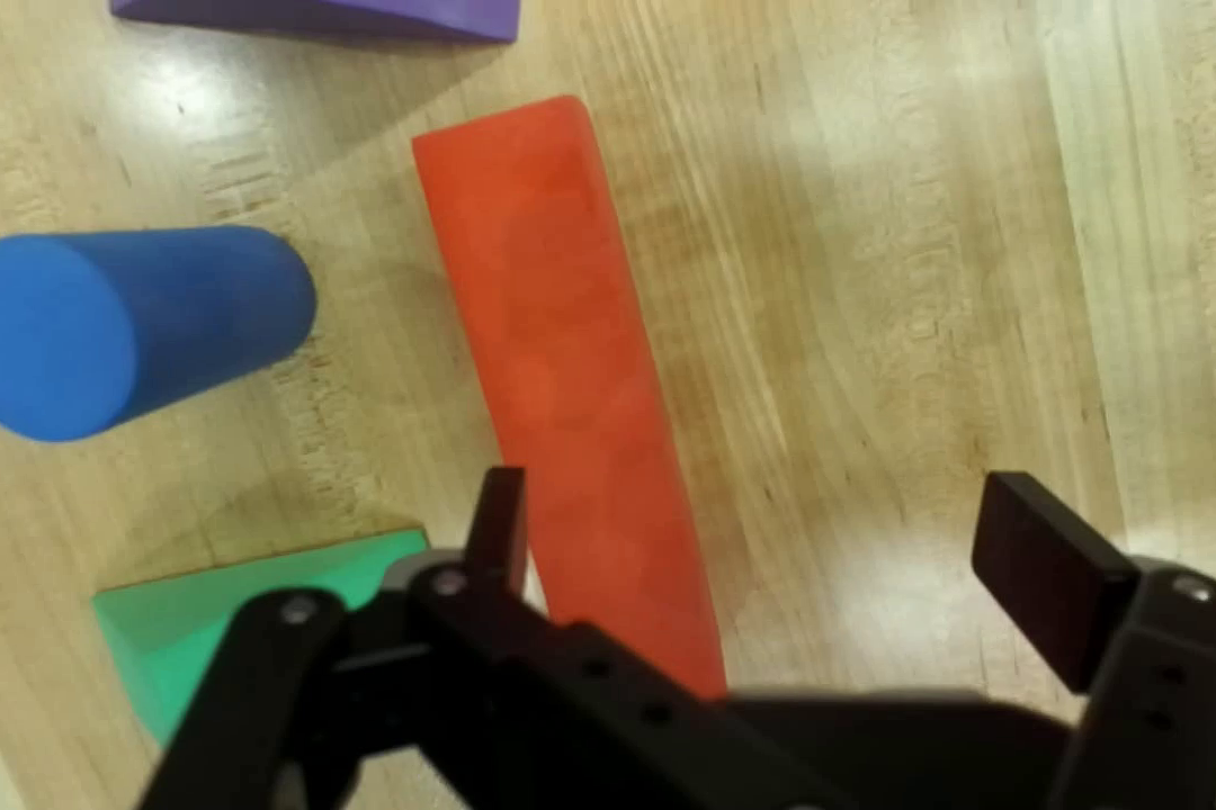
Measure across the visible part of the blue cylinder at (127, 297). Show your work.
Actual size ≈ 3.7 cm
Edge pixels: (124, 232), (133, 417)
Size in the image = √((133 − 124)² + (417 − 232)²) = 185 px
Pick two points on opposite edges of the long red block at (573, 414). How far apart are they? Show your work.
Actual size ≈ 3.8 cm
Edge pixels: (498, 435), (660, 390)
Size in the image = √((660 − 498)² + (435 − 390)²) = 168 px
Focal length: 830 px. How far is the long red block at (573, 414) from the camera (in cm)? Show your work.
Distance = focal length × actual size / size in the image = 830 × 3.8 / 168 = 18.8 cm
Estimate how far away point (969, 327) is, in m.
0.210
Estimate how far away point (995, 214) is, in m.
0.203
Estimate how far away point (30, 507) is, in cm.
25.0
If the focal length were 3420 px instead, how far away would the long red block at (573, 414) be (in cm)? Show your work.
Distance = focal length × actual size / size in the image = 3420 × 3.8 / 168 = 77.4 cm
